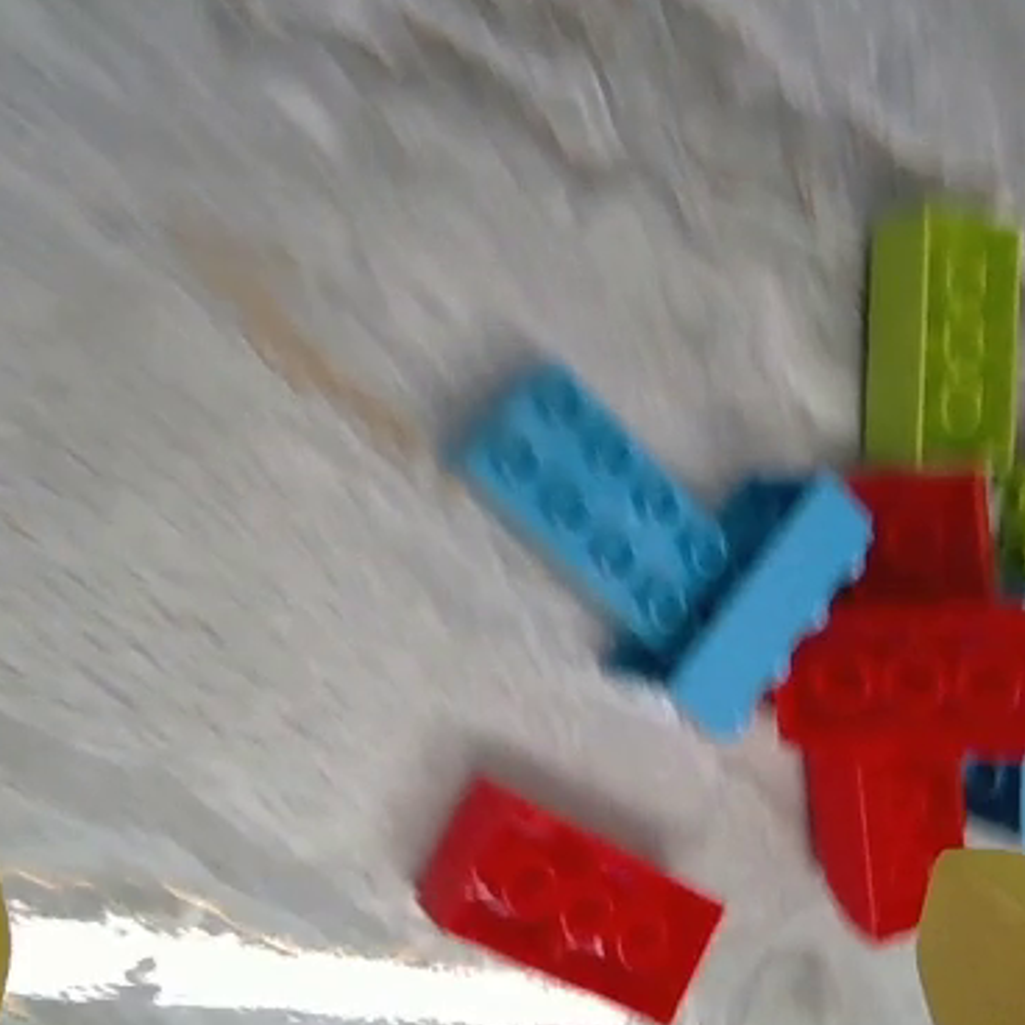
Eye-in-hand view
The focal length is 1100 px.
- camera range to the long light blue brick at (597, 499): 10 in
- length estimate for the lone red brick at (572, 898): 3 in
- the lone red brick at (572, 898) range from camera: 9 in
